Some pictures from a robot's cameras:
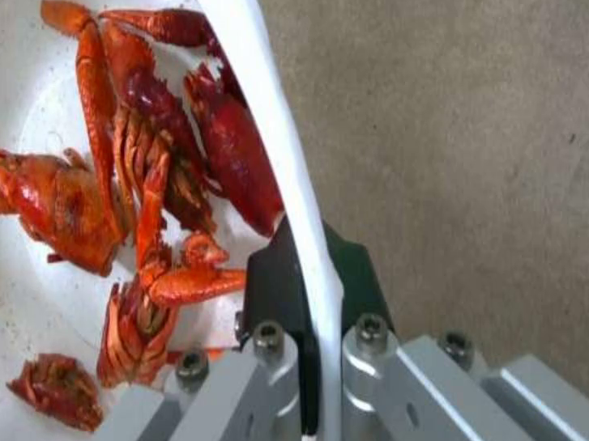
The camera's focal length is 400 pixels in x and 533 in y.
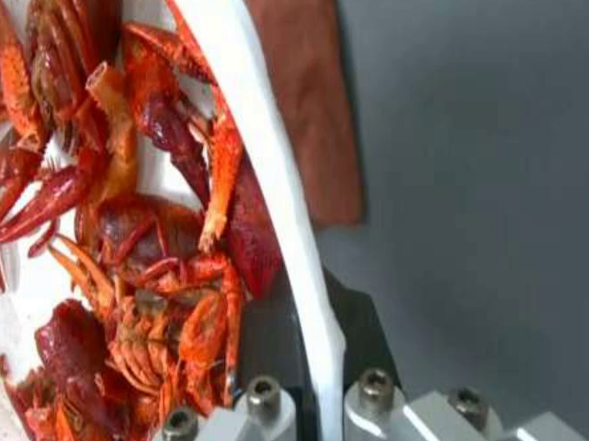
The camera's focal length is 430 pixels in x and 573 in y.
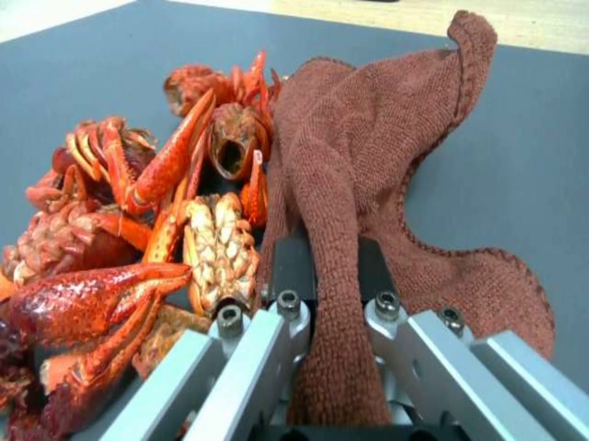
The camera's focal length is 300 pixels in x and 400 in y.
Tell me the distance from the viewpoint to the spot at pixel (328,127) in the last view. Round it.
14 centimetres
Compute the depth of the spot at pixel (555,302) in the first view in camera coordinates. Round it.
63 centimetres
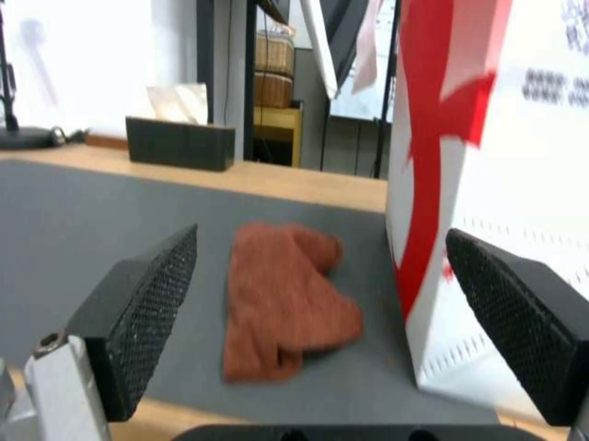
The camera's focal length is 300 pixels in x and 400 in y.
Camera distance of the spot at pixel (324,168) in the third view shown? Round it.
12 centimetres
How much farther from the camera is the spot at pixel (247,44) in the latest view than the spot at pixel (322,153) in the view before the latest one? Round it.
113 centimetres
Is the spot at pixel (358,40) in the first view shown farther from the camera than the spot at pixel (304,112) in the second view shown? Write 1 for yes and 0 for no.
1
